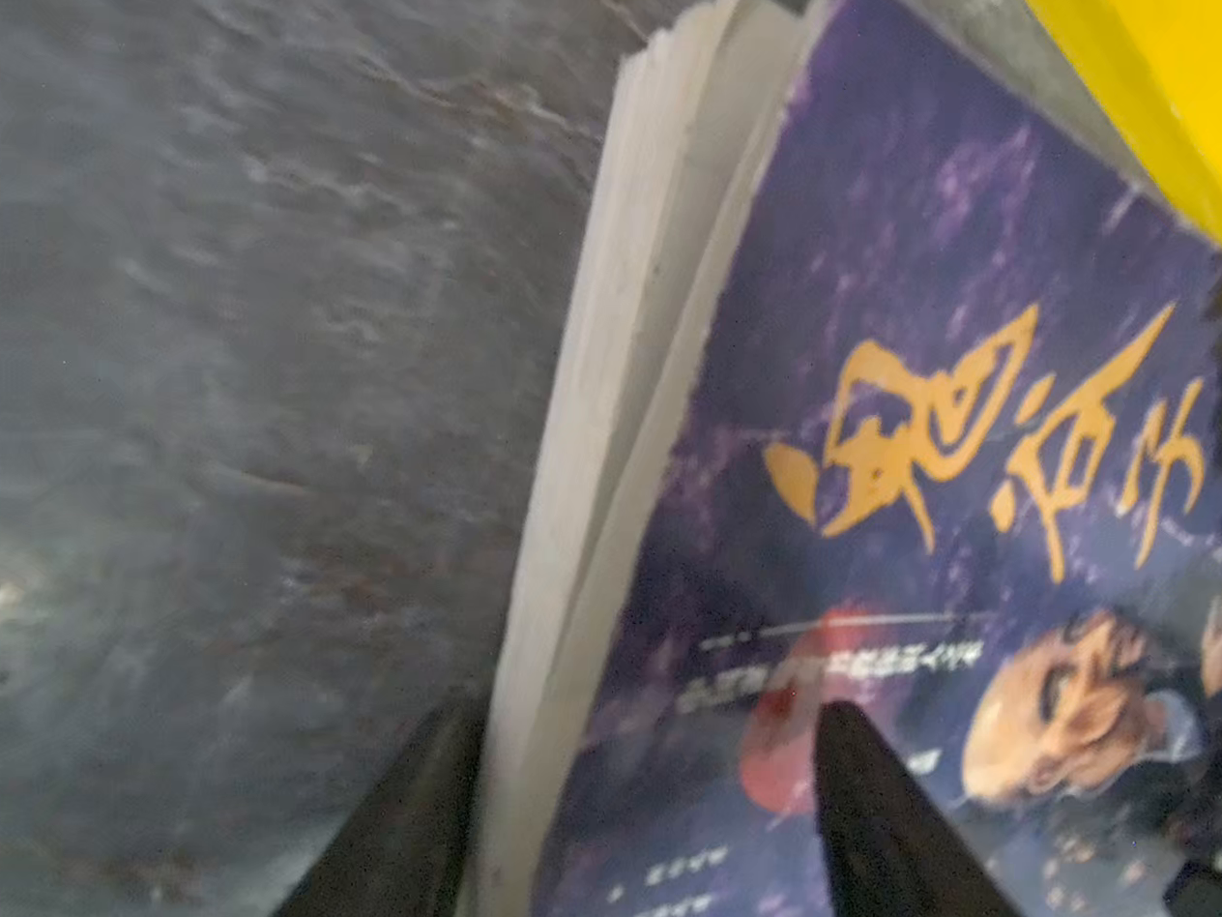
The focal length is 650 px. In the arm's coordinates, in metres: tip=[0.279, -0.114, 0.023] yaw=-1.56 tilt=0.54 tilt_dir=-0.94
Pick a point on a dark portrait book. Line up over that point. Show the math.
Dark portrait book: pixel (951, 438)
Spot straight below the gripper: (624, 752)
Error right in the image ≈ 0.054 m
Error up in the image ≈ 0.038 m
Image right, in the arm's axes = (cos(yaw), sin(yaw)) = (cos(-1.56), sin(-1.56)) = (0.011, -1.000)
Image up, in the arm's axes = (-sin(yaw), cos(yaw)) = (1.000, 0.011)
Move = error right · image right + error up · image up = 0.054 · (0.011, -1.000) + 0.038 · (1.000, 0.011) = (0.039, -0.054) m
Goal = tip + move = (0.279, -0.114) + (0.039, -0.054) = (0.318, -0.168) m
Length of the move = √(0.039² + (-0.054)²) = 0.067 m
Lined up before moving (within 0.02 m)? 0.067 ≥ 0.02, so no
